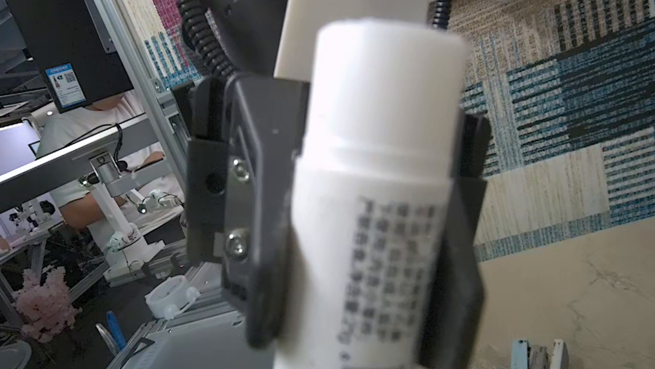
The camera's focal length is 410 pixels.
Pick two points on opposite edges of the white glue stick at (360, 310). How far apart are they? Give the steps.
True size ≈ 2.1 cm
Opposite edges: (286, 300), (423, 319)
Size in the image = √((423 − 286)² + (319 − 300)²) = 138 px
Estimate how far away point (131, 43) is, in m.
0.674
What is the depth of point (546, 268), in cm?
57.7
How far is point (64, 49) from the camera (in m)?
0.762
